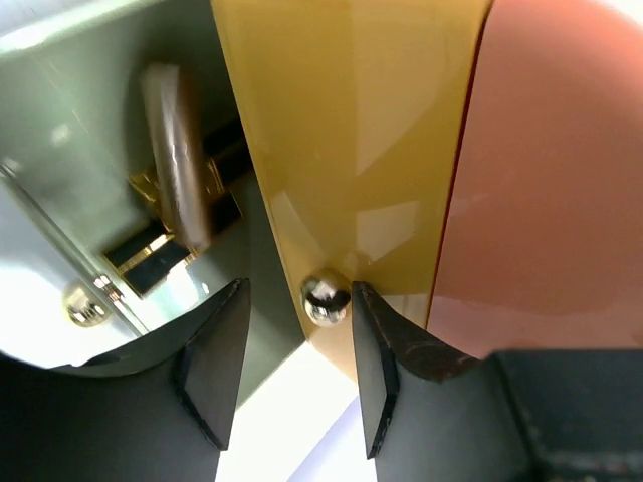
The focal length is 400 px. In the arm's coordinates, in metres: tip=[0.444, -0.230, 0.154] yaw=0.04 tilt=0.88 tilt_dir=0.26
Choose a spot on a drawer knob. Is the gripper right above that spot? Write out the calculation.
Drawer knob: at (326, 298)
Where the gripper would land: (178, 209)
Error right in the image ≈ 0.005 m
Error up in the image ≈ -0.003 m
Image right, in the arm's axes = (cos(yaw), sin(yaw)) = (cos(0.04), sin(0.04)) = (0.999, 0.040)
Image up, in the arm's axes = (-sin(yaw), cos(yaw)) = (-0.040, 0.999)
Move = error right · image right + error up · image up = 0.005 · (0.999, 0.040) + (-0.003) · (-0.040, 0.999) = (0.005, -0.003) m
Target = tip + move = (0.444, -0.230) + (0.005, -0.003) = (0.449, -0.233) m
Distance to move = √(0.005² + (-0.003)²) = 0.006 m
Lined up (within 0.02 m)? 0.006 < 0.02, so yes
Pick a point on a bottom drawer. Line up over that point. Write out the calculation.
Bottom drawer: at (60, 131)
Where the gripper would land: (178, 209)
Error right in the image ≈ -0.021 m
Error up in the image ≈ 0.033 m
Image right, in the arm's axes = (cos(yaw), sin(yaw)) = (cos(0.04), sin(0.04)) = (0.999, 0.040)
Image up, in the arm's axes = (-sin(yaw), cos(yaw)) = (-0.040, 0.999)
Move = error right · image right + error up · image up = -0.021 · (0.999, 0.040) + 0.033 · (-0.040, 0.999) = (-0.022, 0.032) m
Target = tip + move = (0.444, -0.230) + (-0.022, 0.032) = (0.422, -0.198) m
Distance to move = √((-0.022)² + 0.032²) = 0.039 m
Lined up before moving (within 0.02 m)? 0.039 ≥ 0.02, so no
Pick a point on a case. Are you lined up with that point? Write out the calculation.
Case: at (151, 256)
Where the gripper would land: (178, 209)
Error right in the image ≈ -0.016 m
Error up in the image ≈ -0.025 m
Image right, in the arm's axes = (cos(yaw), sin(yaw)) = (cos(0.04), sin(0.04)) = (0.999, 0.040)
Image up, in the arm's axes = (-sin(yaw), cos(yaw)) = (-0.040, 0.999)
Move = error right · image right + error up · image up = -0.016 · (0.999, 0.040) + (-0.025) · (-0.040, 0.999) = (-0.015, -0.026) m
Target = tip + move = (0.444, -0.230) + (-0.015, -0.026) = (0.429, -0.256) m
Distance to move = √((-0.015)² + (-0.026)²) = 0.030 m
Lined up (within 0.02 m)? 0.030 ≥ 0.02, so no
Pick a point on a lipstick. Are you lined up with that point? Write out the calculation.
Lipstick: at (179, 151)
Where the gripper would land: (178, 209)
Error right in the image ≈ 0.007 m
Error up in the image ≈ 0.029 m
Image right, in the arm's axes = (cos(yaw), sin(yaw)) = (cos(0.04), sin(0.04)) = (0.999, 0.040)
Image up, in the arm's axes = (-sin(yaw), cos(yaw)) = (-0.040, 0.999)
Move = error right · image right + error up · image up = 0.007 · (0.999, 0.040) + 0.029 · (-0.040, 0.999) = (0.006, 0.029) m
Target = tip + move = (0.444, -0.230) + (0.006, 0.029) = (0.450, -0.201) m
Distance to move = √(0.006² + 0.029²) = 0.030 m
Lined up (within 0.02 m)? 0.030 ≥ 0.02, so no
